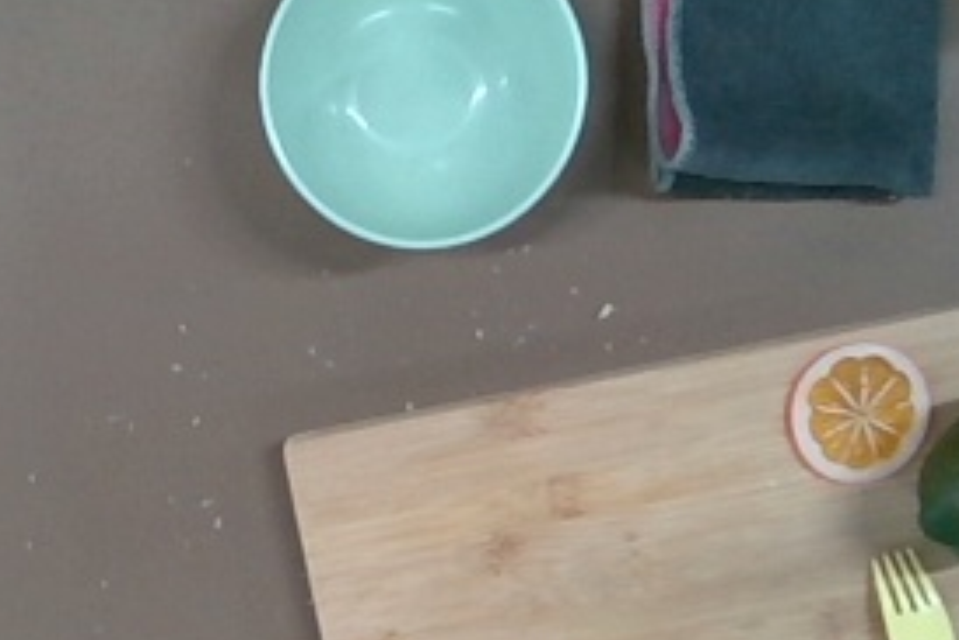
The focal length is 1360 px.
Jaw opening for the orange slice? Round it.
2 in
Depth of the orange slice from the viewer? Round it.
21 in
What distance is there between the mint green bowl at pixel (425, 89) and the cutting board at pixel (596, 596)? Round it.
9 in
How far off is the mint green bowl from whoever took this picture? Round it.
21 in
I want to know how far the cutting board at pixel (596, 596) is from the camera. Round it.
22 in
